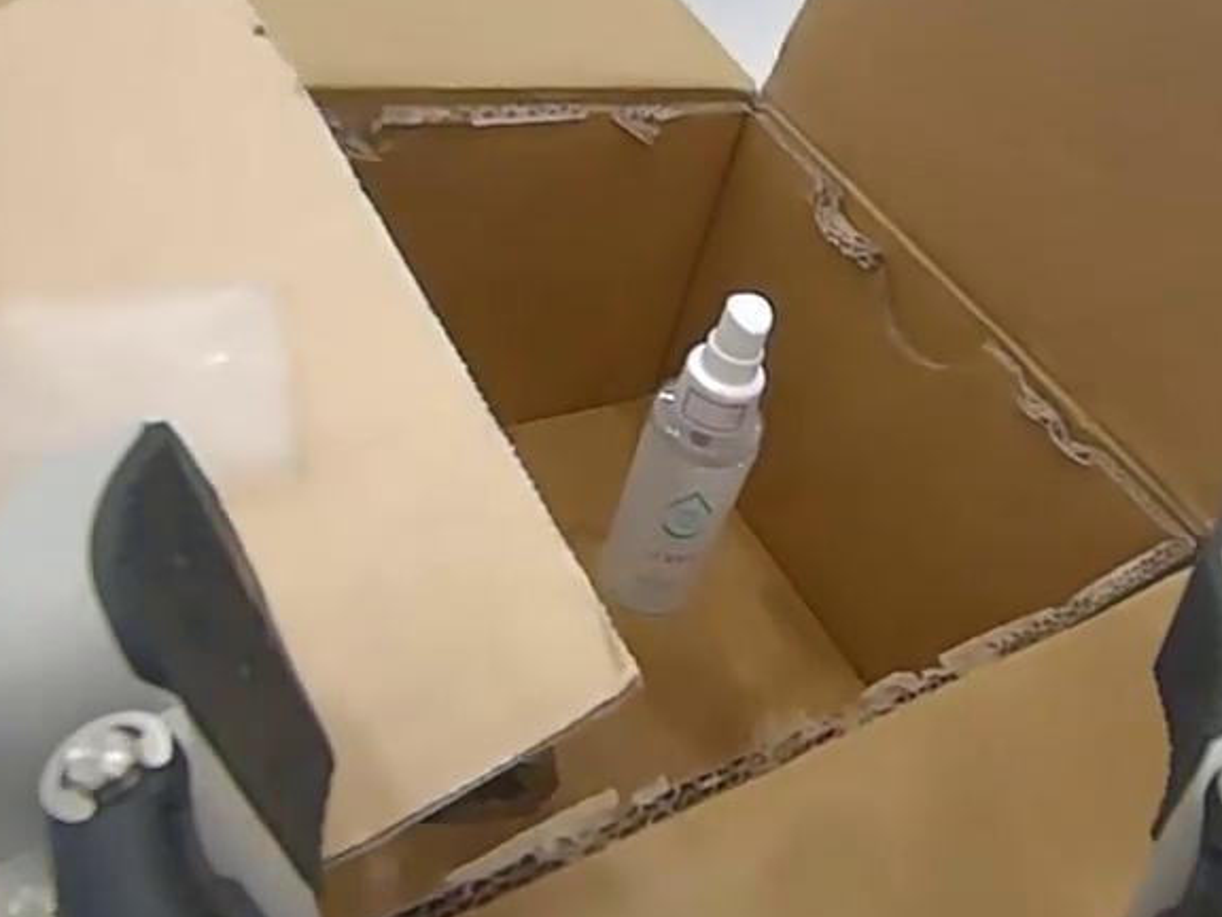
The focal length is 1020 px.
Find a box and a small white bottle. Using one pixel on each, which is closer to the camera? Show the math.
Box: at (1078, 213), depth ≈ 28.8 cm
Small white bottle: at (701, 438), depth ≈ 32.1 cm
Compare the depths: 28.8 < 32.1
Closer: box
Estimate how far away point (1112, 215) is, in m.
0.280
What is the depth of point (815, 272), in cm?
36.8
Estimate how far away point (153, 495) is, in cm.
9.3
